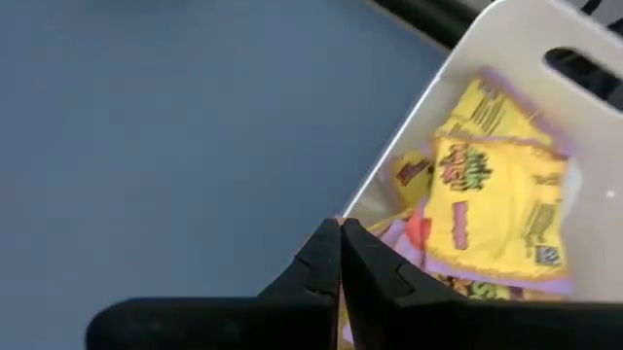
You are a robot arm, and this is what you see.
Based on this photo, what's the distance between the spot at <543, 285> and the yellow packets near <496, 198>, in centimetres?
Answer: Around 4.7 cm.
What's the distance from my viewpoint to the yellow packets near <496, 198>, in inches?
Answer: Approximately 6.0 in.
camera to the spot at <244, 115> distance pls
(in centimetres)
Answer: The depth is 21.0 cm.
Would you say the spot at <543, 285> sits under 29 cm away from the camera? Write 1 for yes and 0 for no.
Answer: 1
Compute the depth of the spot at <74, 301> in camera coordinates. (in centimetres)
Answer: Roughly 20.4 cm.
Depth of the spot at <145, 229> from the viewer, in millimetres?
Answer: It's about 206 mm away.
